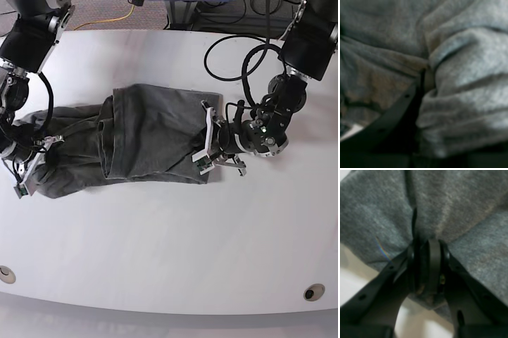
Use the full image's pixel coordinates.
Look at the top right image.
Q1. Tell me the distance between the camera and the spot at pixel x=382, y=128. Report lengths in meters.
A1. ~0.060 metres.

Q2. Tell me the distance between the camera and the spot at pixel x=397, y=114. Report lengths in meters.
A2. ~0.069 metres.

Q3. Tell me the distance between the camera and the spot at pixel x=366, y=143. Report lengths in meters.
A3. ~0.052 metres.

